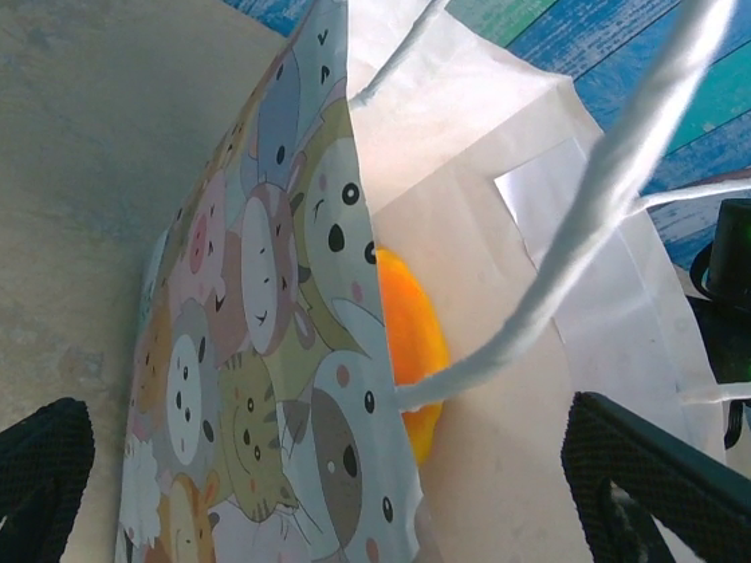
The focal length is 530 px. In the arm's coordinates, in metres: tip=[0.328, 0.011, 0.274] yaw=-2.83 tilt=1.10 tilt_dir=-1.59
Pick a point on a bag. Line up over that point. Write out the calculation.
Bag: pixel (270, 452)
Where the gripper would land: (81, 507)
Offset right in the image ≈ 0.018 m
Offset up in the image ≈ 0.004 m
Image right, in the arm's axes = (cos(yaw), sin(yaw)) = (cos(-2.83), sin(-2.83)) = (-0.952, -0.307)
Image up, in the arm's axes = (-sin(yaw), cos(yaw)) = (0.307, -0.952)
Move = offset right × image right + offset up × image up = 0.018 × (-0.952, -0.307) + 0.004 × (0.307, -0.952) = (-0.016, -0.009) m
New position = tip + move = (0.328, 0.011) + (-0.016, -0.009) = (0.312, 0.002) m
Length of the move = √((-0.016)² + (-0.009)²) = 0.018 m
Lined up before moving (within 0.02 m)? 0.018 < 0.02, so yes
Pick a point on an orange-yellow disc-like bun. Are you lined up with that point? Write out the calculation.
Orange-yellow disc-like bun: pixel (416, 338)
Where the gripper would land: (81, 507)
Offset right in the image ≈ 0.116 m
Offset up in the image ≈ 0.070 m
Image right, in the arm's axes = (cos(yaw), sin(yaw)) = (cos(-2.83), sin(-2.83)) = (-0.952, -0.307)
Image up, in the arm's axes = (-sin(yaw), cos(yaw)) = (0.307, -0.952)
Move = offset right × image right + offset up × image up = 0.116 × (-0.952, -0.307) + 0.070 × (0.307, -0.952) = (-0.089, -0.102) m
New position = tip + move = (0.328, 0.011) + (-0.089, -0.102) = (0.239, -0.091) m
Length of the move = √((-0.089)² + (-0.102)²) = 0.135 m
Lined up (within 0.02 m)? 0.135 ≥ 0.02, so no
